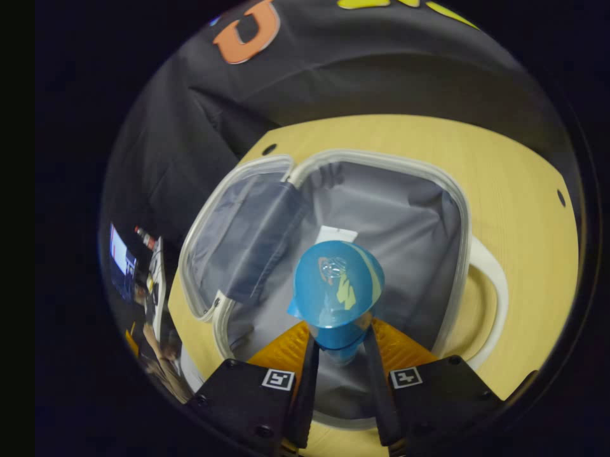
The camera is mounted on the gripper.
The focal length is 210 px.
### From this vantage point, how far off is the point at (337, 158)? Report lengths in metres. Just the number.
0.285

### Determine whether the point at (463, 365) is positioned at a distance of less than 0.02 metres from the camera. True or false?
False

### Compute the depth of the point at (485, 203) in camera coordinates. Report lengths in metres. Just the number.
0.225

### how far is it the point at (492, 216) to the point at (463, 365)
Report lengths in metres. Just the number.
0.275

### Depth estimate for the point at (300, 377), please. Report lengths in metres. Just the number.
0.068

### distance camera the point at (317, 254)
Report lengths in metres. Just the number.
0.088

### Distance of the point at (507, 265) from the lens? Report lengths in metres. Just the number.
0.168

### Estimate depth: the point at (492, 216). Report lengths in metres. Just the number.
0.210

